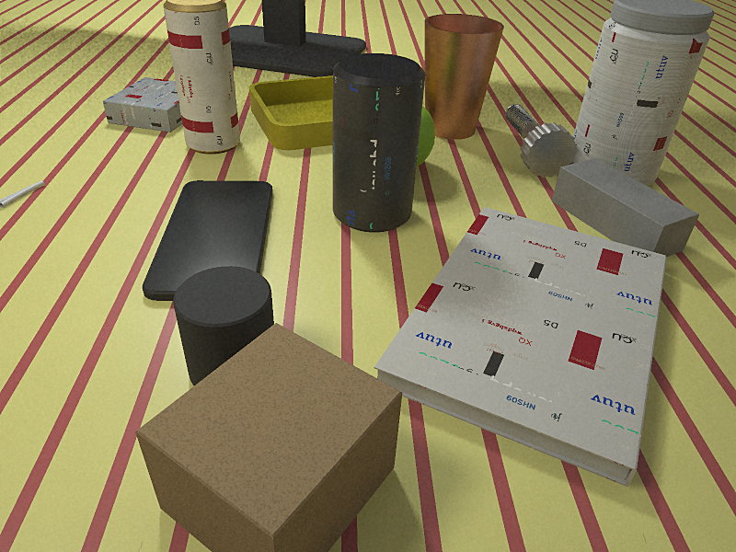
[INFO] range to the can at pixel (375, 139): 40.6cm.
[INFO] depth reading for pixel (361, 150): 41.3cm.
[INFO] which nearer pixel (665, 214) vs pixel (285, 345): Pixel (285, 345).
[INFO] less depth (the bolt at pixel (542, 143) vs the monitor at pixel (289, 42)): The bolt.
[INFO] the jar at pixel (640, 84) range from camera: 46.8cm.
[INFO] Euclidean distance the can at pixel (375, 139) to pixel (564, 158): 22.1cm.
[INFO] depth reading for pixel (225, 435): 22.9cm.
[INFO] straight-line distance the bolt at pixel (542, 143) to the jar at pixel (640, 84): 9.1cm.
